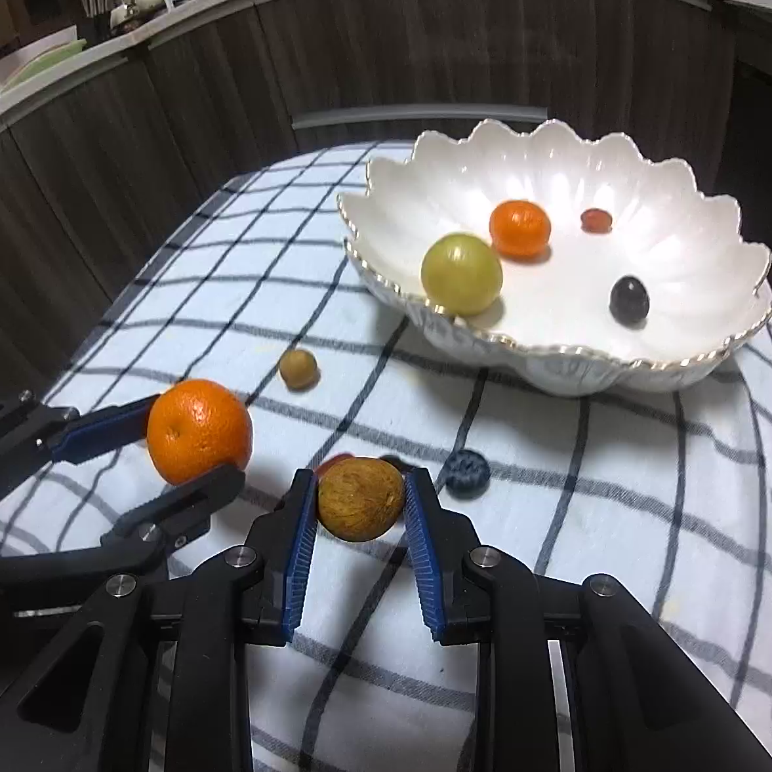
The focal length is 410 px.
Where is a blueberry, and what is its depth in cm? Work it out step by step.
Pixel: (466, 471)
Endpoints: (456, 495), (475, 451)
Span in pixels = √((475 - 456)² + (495 - 451)²) = 48 px
Actual span ≈ 2.2 cm
Depth = focal length · actual span / span in pixels = 410 · 2.2 / 48 = 18.8 cm
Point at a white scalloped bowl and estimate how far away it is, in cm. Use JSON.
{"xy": [549, 326], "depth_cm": 22.2}
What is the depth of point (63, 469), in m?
0.23
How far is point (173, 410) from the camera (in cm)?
14.2
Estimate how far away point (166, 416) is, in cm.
14.1
